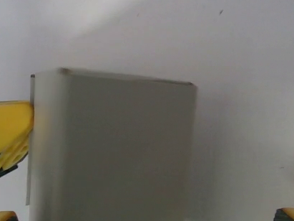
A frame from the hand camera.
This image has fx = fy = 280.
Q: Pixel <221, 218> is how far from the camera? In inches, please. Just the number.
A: 5.1
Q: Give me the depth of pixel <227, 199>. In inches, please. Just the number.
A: 5.0
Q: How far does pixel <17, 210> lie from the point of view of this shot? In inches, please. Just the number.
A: 13.5
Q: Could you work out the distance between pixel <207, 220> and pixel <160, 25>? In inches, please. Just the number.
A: 4.2
